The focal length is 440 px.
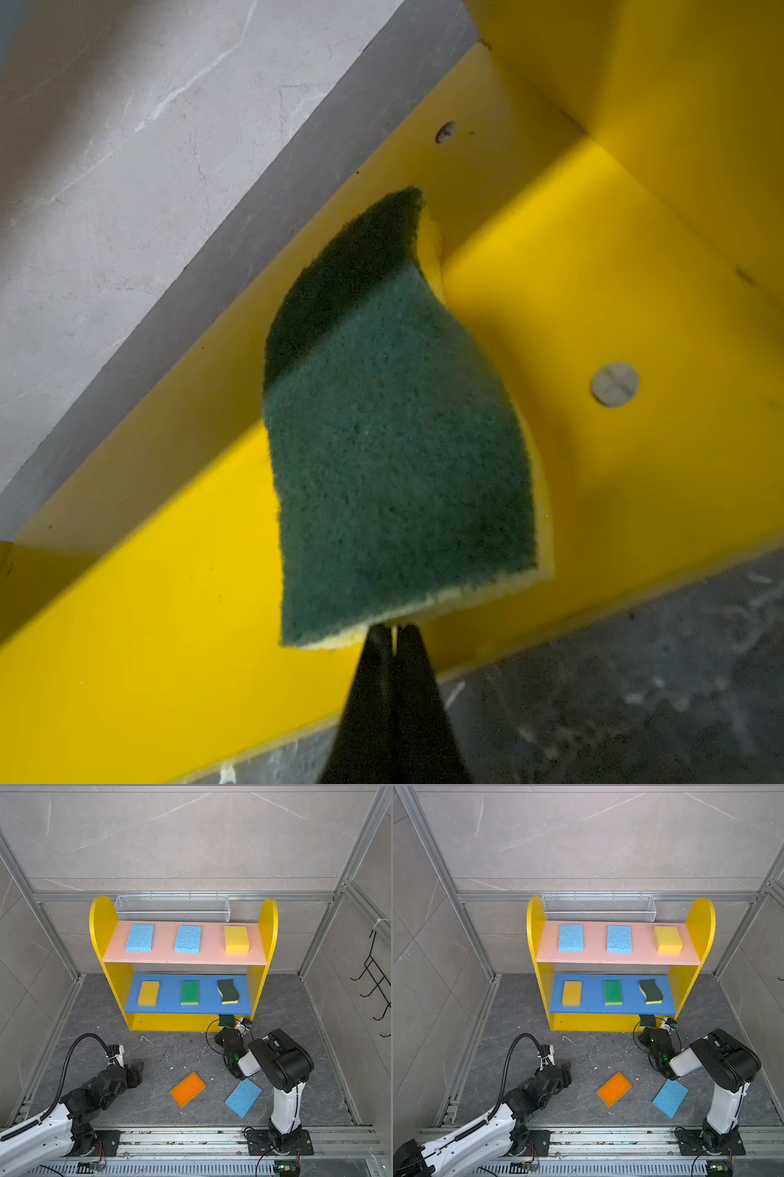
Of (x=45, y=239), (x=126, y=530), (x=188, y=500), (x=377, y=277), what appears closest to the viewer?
(x=377, y=277)

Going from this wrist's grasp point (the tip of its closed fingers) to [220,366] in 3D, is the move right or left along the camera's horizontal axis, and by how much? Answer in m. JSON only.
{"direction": "left", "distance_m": 0.088}

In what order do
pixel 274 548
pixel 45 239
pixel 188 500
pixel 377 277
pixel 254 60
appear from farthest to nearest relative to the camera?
pixel 45 239, pixel 254 60, pixel 188 500, pixel 274 548, pixel 377 277

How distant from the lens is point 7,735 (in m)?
0.230

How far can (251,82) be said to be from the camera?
337mm

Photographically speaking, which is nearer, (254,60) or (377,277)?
(377,277)

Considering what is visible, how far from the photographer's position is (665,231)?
3.94 inches

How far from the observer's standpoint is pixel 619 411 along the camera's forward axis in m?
0.092

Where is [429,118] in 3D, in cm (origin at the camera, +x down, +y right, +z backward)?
(-11.0, 1.6, -18.9)

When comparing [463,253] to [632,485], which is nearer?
[632,485]

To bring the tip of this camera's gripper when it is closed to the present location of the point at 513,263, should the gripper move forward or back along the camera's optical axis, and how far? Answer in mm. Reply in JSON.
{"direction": "forward", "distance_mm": 32}

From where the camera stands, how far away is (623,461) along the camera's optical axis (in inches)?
3.46

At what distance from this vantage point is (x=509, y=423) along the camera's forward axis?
0.088m

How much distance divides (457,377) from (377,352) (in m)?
0.026

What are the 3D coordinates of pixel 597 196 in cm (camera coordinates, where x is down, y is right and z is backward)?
(-4.9, 5.4, -11.6)

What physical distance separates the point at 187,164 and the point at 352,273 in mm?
317

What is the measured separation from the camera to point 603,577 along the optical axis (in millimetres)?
83

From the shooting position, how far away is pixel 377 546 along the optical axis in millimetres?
93

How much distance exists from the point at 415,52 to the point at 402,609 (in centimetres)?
27.7

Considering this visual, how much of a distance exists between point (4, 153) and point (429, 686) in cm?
45.4

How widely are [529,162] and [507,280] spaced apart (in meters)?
0.042

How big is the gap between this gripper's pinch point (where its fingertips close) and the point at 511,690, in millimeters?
29

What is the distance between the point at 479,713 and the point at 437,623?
2.1cm

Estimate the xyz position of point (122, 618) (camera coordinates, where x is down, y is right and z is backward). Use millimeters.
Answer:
(94, -119, -196)

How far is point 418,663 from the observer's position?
7.9 centimetres

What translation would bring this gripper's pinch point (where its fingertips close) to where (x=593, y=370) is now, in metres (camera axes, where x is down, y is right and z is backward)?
(-0.055, 0.046, -0.005)

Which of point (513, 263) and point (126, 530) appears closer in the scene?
point (513, 263)
